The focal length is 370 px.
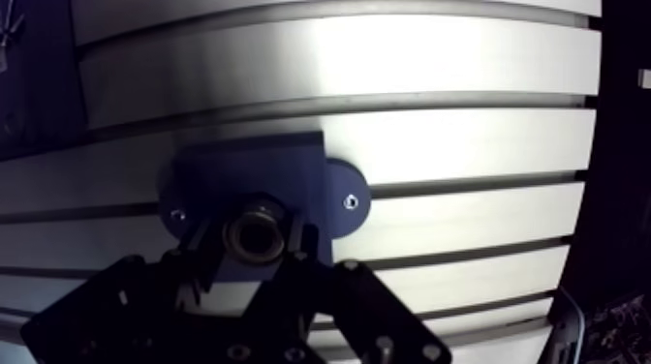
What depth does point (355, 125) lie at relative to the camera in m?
0.190

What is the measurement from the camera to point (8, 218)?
8.47 inches

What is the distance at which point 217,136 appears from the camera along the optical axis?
0.190 m

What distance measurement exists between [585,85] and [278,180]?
0.624 ft

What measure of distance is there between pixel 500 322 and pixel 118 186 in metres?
0.288

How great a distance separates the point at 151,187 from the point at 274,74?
0.319 feet

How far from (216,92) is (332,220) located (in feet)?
0.297

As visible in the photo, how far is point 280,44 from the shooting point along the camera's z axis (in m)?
0.171

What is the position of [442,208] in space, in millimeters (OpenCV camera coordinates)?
(71, 10, 211)

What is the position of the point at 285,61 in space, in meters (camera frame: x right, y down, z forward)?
(-0.018, -0.064, 0.175)

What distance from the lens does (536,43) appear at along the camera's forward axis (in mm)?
169

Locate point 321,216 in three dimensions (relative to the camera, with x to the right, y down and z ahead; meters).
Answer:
(0.000, 0.012, 0.184)

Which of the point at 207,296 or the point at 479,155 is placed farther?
the point at 207,296

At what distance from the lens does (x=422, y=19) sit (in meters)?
0.166

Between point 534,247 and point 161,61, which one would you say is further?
point 534,247

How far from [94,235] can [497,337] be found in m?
0.304

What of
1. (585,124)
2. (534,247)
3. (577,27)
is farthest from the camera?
(534,247)

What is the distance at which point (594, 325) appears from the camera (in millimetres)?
1470

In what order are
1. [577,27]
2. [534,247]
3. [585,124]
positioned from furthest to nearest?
[534,247] → [585,124] → [577,27]

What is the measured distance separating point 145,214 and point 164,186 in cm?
2.8

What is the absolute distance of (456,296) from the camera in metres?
0.239

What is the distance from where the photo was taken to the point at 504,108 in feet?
0.610
